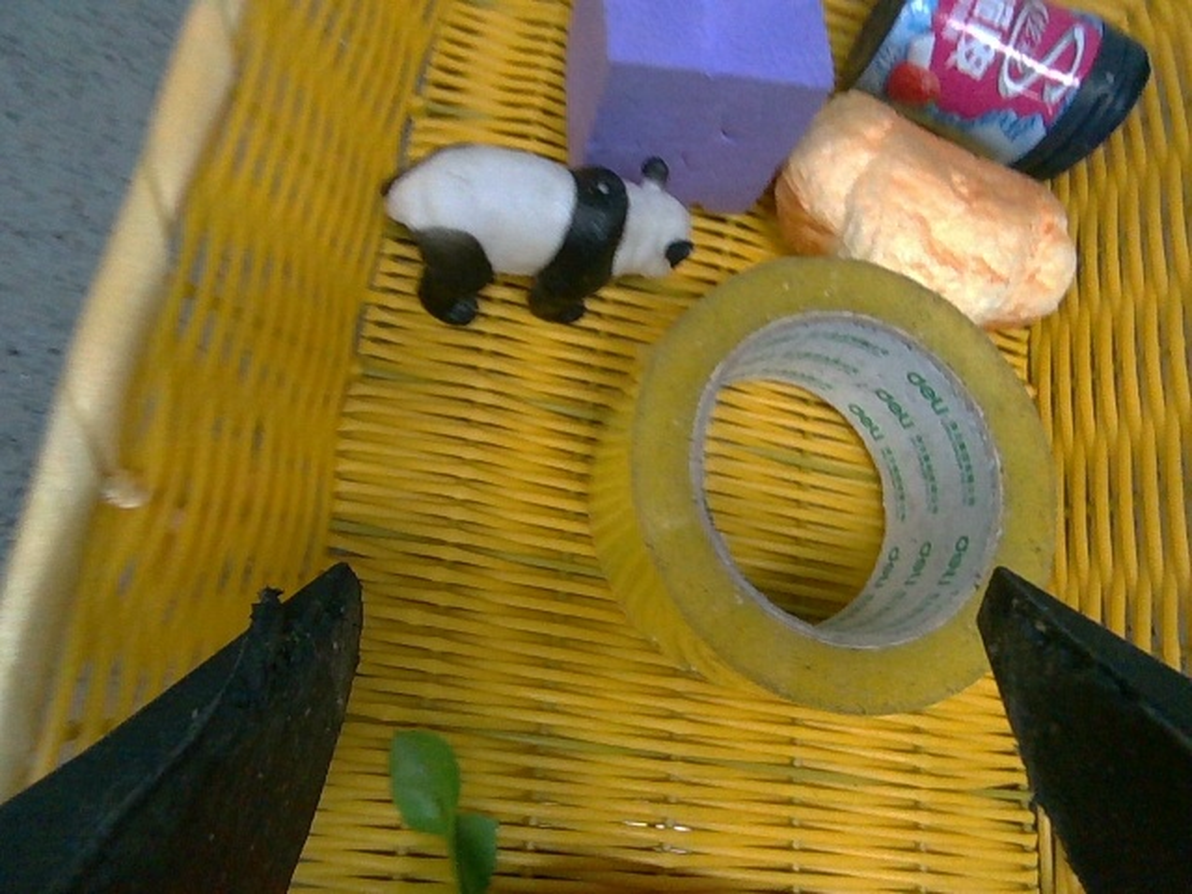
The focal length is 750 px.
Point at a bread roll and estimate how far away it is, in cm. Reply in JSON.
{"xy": [934, 216], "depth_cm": 19.7}
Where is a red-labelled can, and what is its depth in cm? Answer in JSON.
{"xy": [1006, 64], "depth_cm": 22.3}
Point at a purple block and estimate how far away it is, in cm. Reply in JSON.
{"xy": [697, 86], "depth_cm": 17.9}
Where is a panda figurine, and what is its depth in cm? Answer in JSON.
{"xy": [539, 224], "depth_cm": 18.1}
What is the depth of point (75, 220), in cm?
20.4
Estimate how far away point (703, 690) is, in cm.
20.3
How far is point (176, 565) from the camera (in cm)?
14.3
